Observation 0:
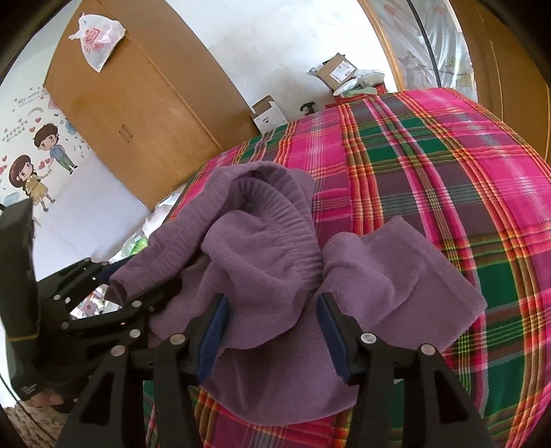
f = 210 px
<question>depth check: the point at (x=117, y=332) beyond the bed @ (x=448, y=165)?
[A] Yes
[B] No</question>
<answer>B</answer>
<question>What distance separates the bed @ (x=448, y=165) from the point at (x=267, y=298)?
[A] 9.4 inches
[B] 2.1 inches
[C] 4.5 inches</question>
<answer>A</answer>
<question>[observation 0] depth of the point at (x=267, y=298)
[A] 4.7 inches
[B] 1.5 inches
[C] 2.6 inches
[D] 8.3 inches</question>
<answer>A</answer>
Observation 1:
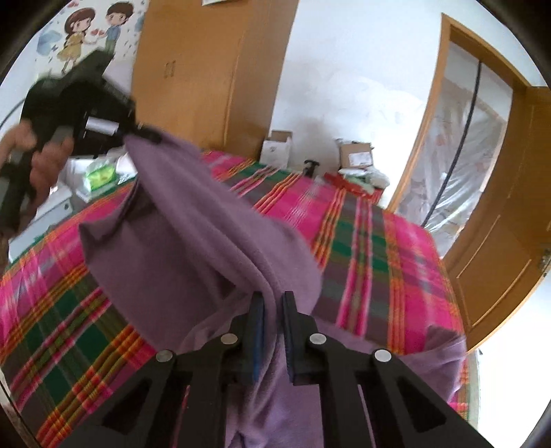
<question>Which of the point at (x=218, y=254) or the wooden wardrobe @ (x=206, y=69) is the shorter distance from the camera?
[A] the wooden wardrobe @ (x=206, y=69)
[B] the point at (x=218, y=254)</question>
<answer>B</answer>
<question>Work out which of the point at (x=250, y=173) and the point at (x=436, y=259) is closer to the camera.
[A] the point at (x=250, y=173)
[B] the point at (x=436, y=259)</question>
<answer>B</answer>
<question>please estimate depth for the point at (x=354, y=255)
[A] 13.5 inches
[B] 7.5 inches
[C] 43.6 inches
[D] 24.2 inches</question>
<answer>A</answer>
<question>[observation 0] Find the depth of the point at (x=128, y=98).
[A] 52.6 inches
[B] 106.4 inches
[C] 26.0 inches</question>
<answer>C</answer>
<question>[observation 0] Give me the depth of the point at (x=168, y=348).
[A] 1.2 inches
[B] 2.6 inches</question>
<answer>B</answer>
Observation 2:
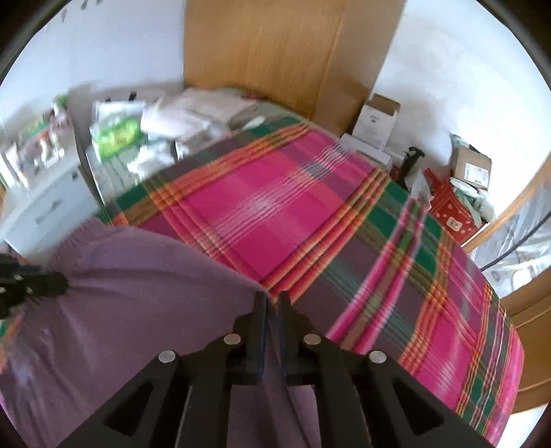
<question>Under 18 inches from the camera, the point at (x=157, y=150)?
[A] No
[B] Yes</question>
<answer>B</answer>
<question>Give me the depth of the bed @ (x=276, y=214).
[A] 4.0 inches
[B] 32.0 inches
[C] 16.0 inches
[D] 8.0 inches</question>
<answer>D</answer>
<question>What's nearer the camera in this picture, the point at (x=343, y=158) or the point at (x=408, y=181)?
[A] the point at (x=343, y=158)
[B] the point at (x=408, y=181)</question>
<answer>A</answer>
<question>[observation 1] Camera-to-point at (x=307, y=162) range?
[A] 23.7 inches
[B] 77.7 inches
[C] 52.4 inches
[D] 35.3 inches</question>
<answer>C</answer>
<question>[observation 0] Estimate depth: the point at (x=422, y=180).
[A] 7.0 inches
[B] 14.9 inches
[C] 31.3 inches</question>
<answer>A</answer>
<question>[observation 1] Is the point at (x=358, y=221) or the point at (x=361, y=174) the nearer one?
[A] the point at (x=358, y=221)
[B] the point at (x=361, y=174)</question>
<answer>A</answer>
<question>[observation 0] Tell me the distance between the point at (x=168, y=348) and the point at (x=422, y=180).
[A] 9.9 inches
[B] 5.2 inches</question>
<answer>A</answer>
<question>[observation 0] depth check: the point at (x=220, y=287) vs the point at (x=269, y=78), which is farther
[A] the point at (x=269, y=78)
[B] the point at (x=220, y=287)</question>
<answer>A</answer>
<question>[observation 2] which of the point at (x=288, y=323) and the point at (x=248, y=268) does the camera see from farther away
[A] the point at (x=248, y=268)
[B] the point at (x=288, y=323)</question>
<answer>A</answer>
